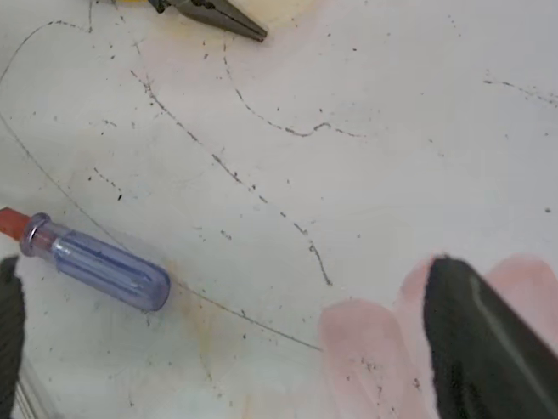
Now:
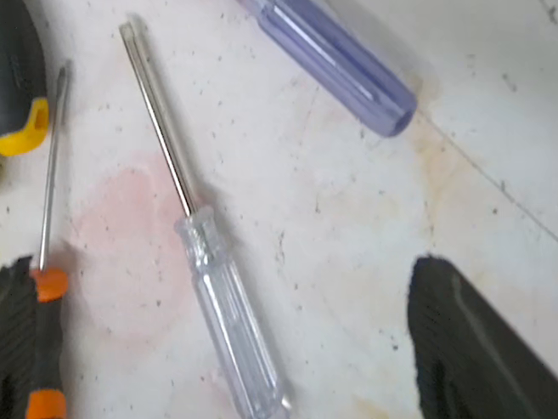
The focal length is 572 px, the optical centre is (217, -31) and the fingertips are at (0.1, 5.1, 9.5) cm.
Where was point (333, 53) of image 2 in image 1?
[103, 262]
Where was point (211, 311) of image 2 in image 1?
out of view
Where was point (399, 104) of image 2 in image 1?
[151, 280]
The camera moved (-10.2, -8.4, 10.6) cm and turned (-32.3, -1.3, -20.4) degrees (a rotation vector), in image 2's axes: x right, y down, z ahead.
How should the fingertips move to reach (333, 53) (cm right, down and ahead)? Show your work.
In image 1: (103, 262)
Lens distortion: small
Corrected for the turn = (103, 262) rotated by (32.3, 1.3, 20.4) degrees = (95, -126)
Shift in x = 95 - 333 = -238 px
Pixels from centre = 95 - 217 = -122 px
Depth = (focal length * move right - pixels from centre * move ahead) / shift = (572 * (-10.2) - (-122) * 10.6) / (-238) = (-5834.4 - (-1293.2)) / (-238) = -4541.2 / (-238) = 19.1 cm
Right of the camera ≈ 3.9 cm
Down from the camera ≈ 2.6 cm
Offset = (right, down, depth) - fingertips = (3.9, 2.6, 19.1) - (0.1, 5.1, 9.5) = (3.8, -2.5, 9.6) cm
Between the fingers? no
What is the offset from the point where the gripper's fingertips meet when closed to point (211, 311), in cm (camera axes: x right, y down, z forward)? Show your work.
In image 1: out of view, so can't triangulate
Depth ≈ 20.8 cm
Right of the camera ≈ -0.2 cm
Down from the camera ≈ 11.6 cm
Offset = (right, down, depth) - fingertips = (-0.2, 11.6, 20.8) - (0.1, 5.1, 9.5) = (-0.3, 6.5, 11.3) cm
Between the fingers? no
